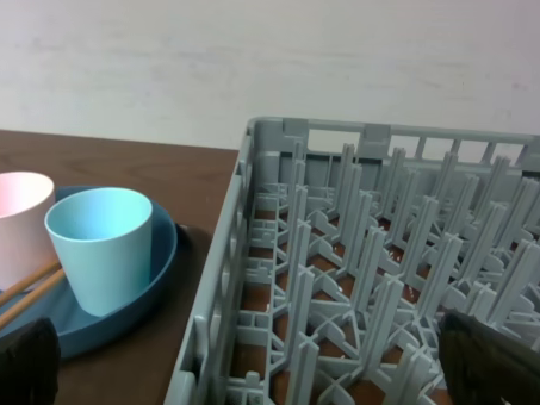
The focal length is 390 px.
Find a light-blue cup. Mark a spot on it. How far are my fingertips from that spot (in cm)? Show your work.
Where the fingertips would meet: pixel (240, 350), depth ≈ 9.5 cm
Light-blue cup: pixel (99, 219), depth ≈ 31.4 cm
Ahead = object depth - fingertip depth = 31.4 - 9.5 = 21.9 cm
Right of the fingertips ≈ -11.5 cm
Down from the fingertips ≈ -2.5 cm
Total distance = sqrt(ahead^2 + right^2 + down^2) = sqrt(21.9^2 + (-11.5)^2 + (-2.5)^2) = 24.9 cm
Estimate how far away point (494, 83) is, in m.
0.512
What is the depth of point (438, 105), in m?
0.537
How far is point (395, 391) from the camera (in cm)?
20.7
